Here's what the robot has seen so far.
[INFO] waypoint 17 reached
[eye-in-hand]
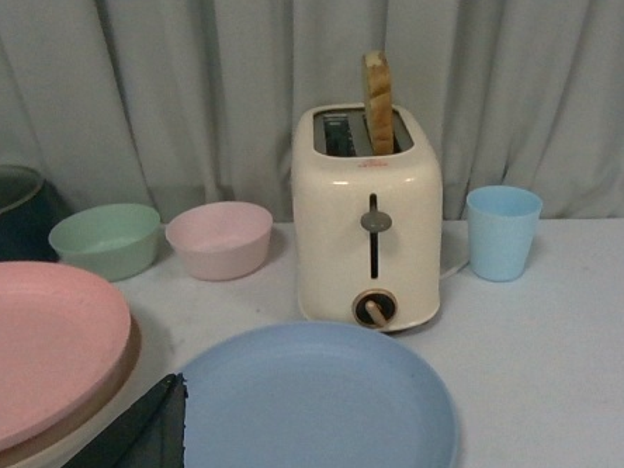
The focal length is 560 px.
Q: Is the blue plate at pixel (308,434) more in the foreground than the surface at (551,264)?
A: Yep
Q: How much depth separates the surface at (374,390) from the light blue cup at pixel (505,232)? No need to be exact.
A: 99 mm
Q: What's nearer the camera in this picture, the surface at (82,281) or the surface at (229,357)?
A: The surface at (229,357)
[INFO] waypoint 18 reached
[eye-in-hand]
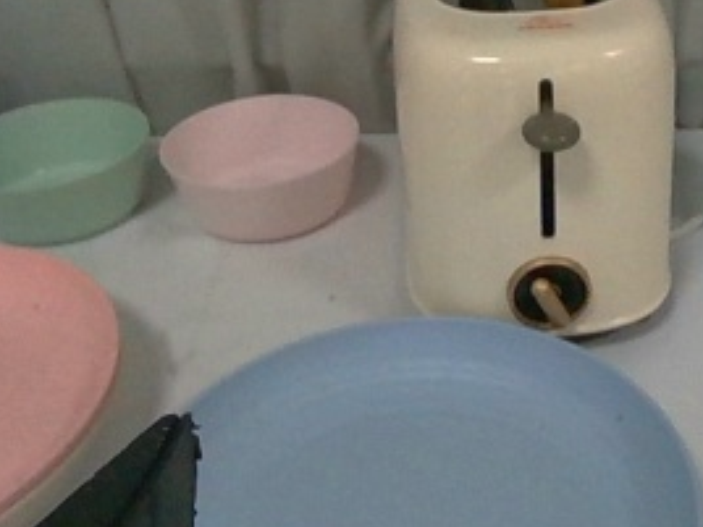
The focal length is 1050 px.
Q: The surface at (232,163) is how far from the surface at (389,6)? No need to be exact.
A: 143 mm
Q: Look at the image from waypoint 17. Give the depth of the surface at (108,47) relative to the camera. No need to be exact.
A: 617 mm
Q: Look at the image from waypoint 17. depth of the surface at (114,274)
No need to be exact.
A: 619 mm
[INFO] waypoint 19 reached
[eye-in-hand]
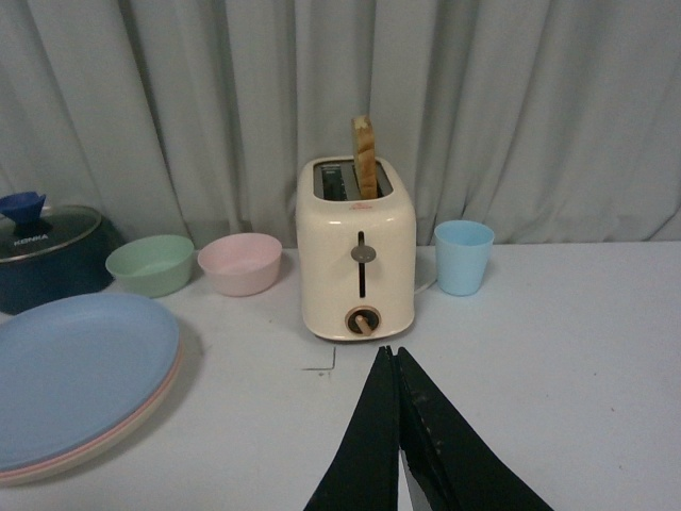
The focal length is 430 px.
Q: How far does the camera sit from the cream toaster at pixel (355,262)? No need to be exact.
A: 428 mm
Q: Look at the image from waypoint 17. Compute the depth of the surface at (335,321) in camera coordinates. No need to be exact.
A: 497 mm
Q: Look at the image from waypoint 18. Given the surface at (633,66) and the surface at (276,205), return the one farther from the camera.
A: The surface at (276,205)
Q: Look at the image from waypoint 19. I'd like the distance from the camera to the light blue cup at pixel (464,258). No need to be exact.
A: 535 mm
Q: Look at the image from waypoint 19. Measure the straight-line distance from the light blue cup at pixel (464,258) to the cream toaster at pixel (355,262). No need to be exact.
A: 177 mm
